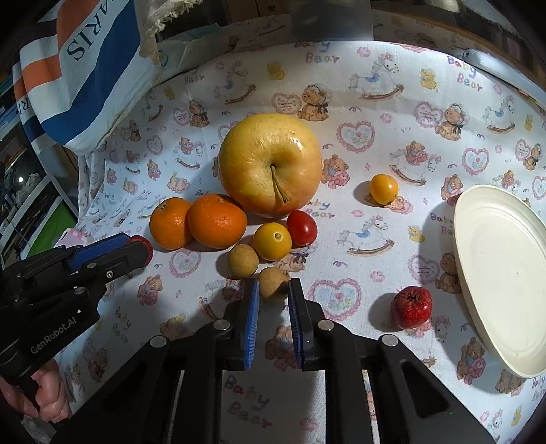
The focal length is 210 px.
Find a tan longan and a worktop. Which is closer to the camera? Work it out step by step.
Tan longan: at (273, 283), depth ≈ 12.1 cm
Worktop: at (392, 137), depth ≈ 15.3 cm
Depths: 12.1 < 15.3
Answer: tan longan
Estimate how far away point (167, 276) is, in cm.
17.0
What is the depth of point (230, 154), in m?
0.147
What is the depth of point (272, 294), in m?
0.123
